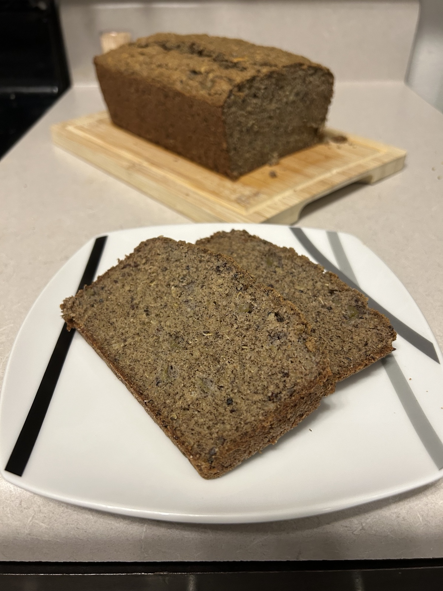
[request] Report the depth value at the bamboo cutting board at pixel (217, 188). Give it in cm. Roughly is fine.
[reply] 56 centimetres
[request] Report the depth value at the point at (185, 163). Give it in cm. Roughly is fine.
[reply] 60 centimetres
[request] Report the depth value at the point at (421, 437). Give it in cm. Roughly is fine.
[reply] 33 centimetres
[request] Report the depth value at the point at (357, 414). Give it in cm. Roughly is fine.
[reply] 35 centimetres
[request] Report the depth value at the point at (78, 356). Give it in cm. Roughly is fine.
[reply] 38 centimetres
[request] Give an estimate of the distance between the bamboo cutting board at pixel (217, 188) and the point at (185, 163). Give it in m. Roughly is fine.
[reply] 0.06 metres
